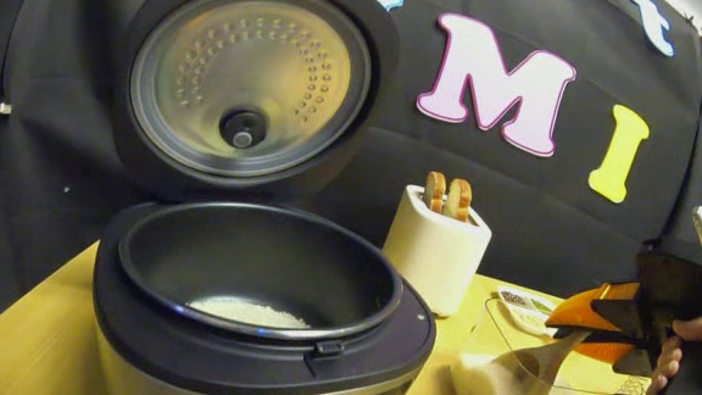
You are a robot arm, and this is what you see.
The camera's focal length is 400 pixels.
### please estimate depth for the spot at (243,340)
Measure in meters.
Roughly 0.179 m

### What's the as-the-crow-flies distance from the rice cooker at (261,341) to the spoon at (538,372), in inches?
Roughly 11.2 in

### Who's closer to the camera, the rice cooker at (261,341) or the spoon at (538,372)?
The rice cooker

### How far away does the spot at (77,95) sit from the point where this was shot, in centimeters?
Roughly 67.7 cm

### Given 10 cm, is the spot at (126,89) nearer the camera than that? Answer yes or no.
No

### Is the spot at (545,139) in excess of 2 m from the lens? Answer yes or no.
No

